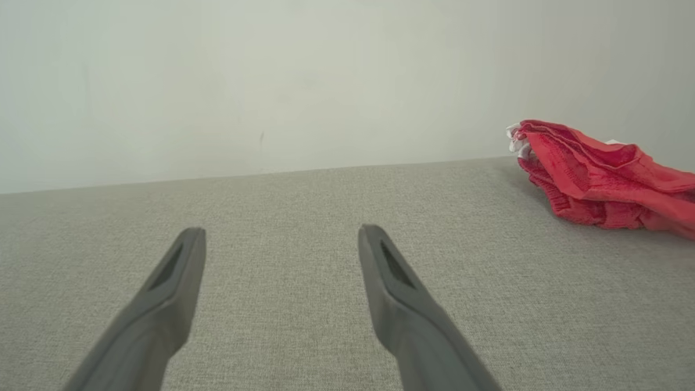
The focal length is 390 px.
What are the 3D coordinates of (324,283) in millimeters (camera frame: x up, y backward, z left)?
(-64, -275, 16)

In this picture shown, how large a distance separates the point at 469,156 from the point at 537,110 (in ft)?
0.371

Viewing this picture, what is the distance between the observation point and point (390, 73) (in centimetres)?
59.2

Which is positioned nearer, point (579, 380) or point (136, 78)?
point (579, 380)

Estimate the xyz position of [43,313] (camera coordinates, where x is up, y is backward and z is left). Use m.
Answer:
(-0.088, -0.249, 0.227)

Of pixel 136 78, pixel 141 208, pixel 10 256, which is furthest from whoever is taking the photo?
pixel 136 78

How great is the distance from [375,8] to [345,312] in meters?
0.455

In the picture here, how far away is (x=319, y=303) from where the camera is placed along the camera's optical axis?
0.257 m

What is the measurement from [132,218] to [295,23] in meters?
0.359

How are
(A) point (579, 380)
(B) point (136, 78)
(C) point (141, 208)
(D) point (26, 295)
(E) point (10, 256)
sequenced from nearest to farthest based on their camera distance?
1. (A) point (579, 380)
2. (D) point (26, 295)
3. (E) point (10, 256)
4. (C) point (141, 208)
5. (B) point (136, 78)

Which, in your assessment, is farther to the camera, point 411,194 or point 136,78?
point 136,78

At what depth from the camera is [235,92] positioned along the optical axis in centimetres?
59.3

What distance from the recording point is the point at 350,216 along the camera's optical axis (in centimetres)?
36.0

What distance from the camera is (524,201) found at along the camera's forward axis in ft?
1.241

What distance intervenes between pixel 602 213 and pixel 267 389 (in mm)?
291

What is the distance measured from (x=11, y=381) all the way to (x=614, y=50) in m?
0.772

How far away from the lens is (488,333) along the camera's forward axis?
0.237m

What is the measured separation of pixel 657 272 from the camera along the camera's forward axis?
286mm

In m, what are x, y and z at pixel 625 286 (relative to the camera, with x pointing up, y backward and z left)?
(-0.062, -0.273, -0.187)

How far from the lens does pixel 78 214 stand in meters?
0.385

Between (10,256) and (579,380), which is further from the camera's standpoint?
(10,256)

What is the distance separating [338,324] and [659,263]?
0.778ft

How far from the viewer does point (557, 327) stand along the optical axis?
24.2 centimetres
